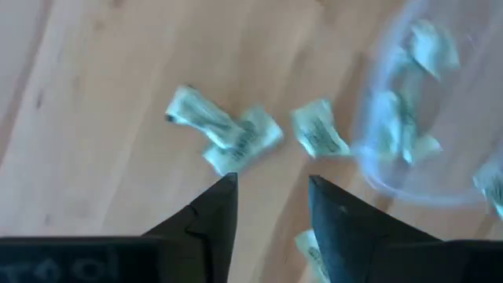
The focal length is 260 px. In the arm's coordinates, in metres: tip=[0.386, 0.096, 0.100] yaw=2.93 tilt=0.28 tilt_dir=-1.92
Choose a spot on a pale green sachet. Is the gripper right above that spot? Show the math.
Pale green sachet: at (261, 137)
Spot straight below the gripper: (261, 158)
Error right in the image ≈ -0.001 m
Error up in the image ≈ 0.017 m
Image right, in the arm's axes = (cos(yaw), sin(yaw)) = (cos(2.93), sin(2.93)) = (-0.978, 0.210)
Image up, in the arm's axes = (-sin(yaw), cos(yaw)) = (-0.210, -0.978)
Move = error right * image right + error up * image up = -0.001 * (-0.978, 0.210) + 0.017 * (-0.210, -0.978) = (-0.003, -0.017) m
Goal = tip + move = (0.386, 0.096) + (-0.003, -0.017) = (0.383, 0.079) m
Distance to move = sqrt((-0.003)^2 + (-0.017)^2) = 0.017 m
Lined up (within 0.02 m)? 0.017 < 0.02, so yes
